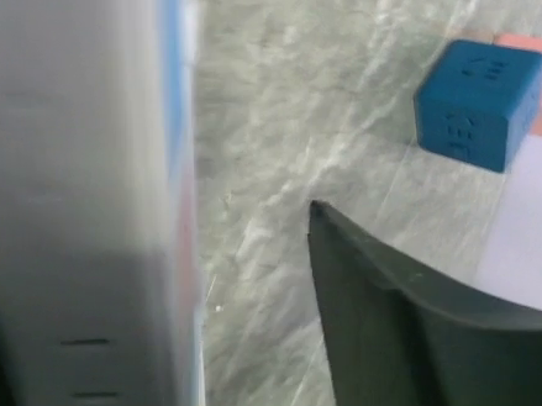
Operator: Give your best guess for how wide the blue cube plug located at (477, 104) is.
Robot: 0.078 m
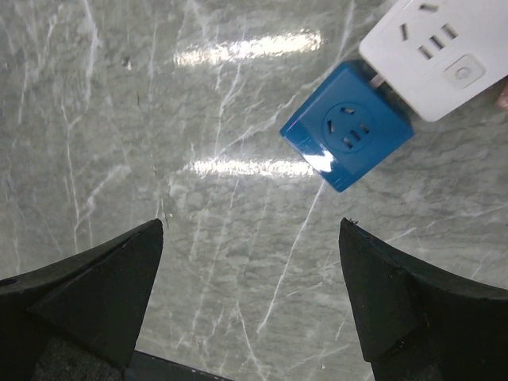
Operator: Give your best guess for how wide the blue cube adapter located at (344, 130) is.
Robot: 0.058 m
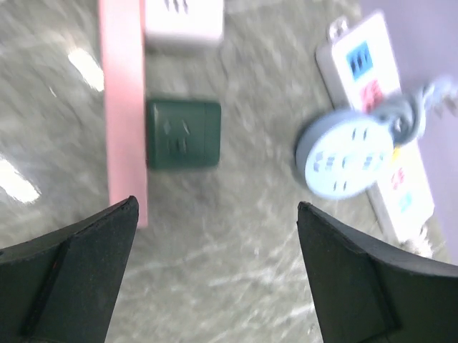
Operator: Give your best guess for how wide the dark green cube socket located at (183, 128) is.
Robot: 0.056 m
